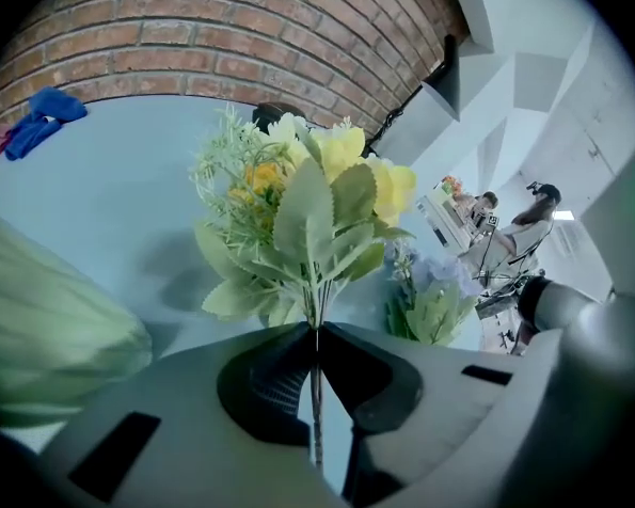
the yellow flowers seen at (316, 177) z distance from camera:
81 mm
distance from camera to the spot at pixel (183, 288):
96 mm
